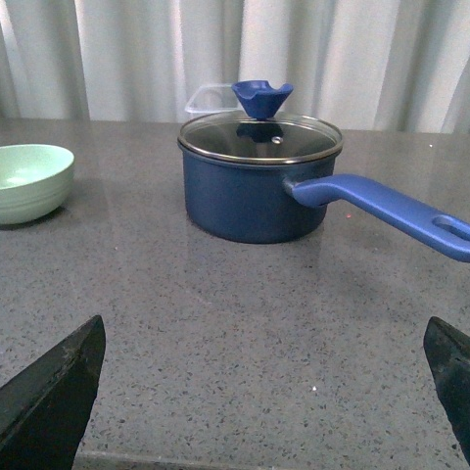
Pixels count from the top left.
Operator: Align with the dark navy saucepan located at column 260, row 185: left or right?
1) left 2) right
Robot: 2)
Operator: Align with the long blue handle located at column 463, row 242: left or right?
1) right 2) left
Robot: 1)
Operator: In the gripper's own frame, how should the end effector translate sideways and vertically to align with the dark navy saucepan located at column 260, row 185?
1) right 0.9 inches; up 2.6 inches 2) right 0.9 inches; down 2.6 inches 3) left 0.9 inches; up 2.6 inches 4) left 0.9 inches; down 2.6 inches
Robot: 2)
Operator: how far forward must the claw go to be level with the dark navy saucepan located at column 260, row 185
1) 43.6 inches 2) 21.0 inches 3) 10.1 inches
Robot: 3)
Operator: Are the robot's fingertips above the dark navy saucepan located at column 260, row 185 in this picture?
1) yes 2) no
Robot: 2)
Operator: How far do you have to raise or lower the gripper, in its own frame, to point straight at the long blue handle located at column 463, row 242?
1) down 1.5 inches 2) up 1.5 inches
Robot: 1)
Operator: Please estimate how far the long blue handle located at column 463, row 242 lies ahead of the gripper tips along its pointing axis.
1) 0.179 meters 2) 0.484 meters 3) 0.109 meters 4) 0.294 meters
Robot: 3)
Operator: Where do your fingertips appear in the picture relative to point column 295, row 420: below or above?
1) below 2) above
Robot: 2)
